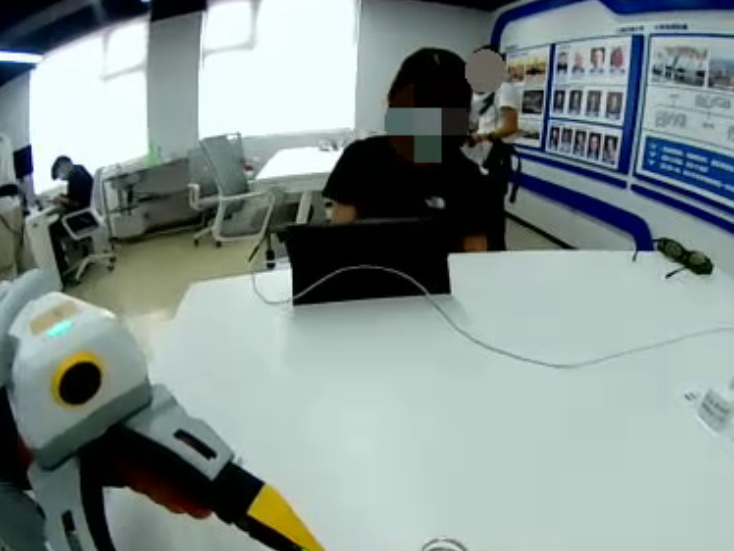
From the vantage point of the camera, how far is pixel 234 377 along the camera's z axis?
16.63 inches

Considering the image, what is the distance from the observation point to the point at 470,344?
1.523ft

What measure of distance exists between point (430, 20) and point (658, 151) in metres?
3.284

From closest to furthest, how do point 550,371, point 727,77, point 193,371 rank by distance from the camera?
point 550,371
point 193,371
point 727,77

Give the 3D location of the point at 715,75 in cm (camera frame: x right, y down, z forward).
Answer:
(185.0, -132.4, 154.7)

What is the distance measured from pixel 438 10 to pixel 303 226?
4.946m

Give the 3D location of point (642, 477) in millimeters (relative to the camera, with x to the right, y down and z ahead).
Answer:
(223, 159, 252)

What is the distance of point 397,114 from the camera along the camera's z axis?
2.847 feet

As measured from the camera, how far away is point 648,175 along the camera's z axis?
2.259 meters

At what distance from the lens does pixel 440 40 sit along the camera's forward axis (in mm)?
4359

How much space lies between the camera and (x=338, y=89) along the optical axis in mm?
4400

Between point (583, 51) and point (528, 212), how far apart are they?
1.772m

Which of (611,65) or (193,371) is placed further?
(611,65)

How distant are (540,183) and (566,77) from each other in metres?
1.090

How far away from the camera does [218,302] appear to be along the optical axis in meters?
0.604

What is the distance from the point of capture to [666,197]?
2.119 meters

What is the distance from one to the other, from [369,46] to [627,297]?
459.5cm

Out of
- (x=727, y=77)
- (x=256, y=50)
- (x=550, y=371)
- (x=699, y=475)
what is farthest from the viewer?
(x=256, y=50)

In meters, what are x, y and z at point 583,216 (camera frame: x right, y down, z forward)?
(1.731, -0.551, 3.041)

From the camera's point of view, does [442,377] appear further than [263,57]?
No

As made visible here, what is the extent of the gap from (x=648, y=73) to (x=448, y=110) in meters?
2.341

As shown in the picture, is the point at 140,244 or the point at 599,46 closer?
the point at 599,46

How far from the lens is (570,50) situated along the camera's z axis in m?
2.909
